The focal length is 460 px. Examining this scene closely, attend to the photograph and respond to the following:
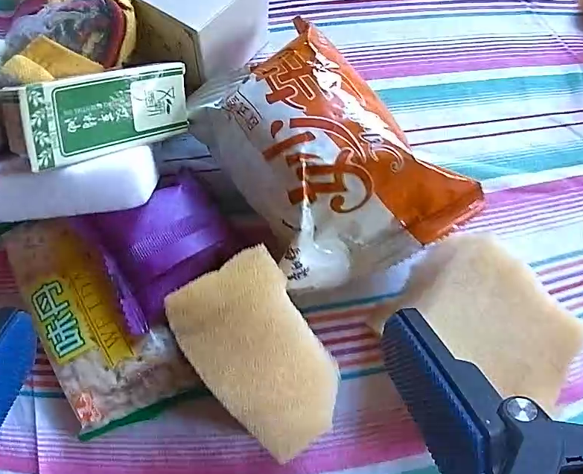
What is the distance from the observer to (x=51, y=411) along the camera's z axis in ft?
0.561

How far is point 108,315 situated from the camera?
170 mm

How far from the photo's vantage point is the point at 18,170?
150 millimetres

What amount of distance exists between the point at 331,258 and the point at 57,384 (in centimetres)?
12.8

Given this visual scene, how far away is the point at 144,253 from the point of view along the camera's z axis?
16.5 cm

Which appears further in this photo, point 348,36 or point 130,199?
point 348,36

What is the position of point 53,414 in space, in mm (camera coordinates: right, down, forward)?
(-99, 81, 171)

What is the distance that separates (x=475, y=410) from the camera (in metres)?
0.081

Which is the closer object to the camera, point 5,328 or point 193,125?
point 5,328

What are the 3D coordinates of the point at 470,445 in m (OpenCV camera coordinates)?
(0.035, 0.040, 0.076)

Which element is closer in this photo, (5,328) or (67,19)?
(5,328)

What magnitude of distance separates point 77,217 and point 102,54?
0.070 m

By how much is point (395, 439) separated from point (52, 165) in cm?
16.7

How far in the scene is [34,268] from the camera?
0.568 ft

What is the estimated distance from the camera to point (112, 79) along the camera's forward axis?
5.87 inches

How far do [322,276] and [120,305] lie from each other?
3.07 inches

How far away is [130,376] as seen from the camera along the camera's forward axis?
166mm
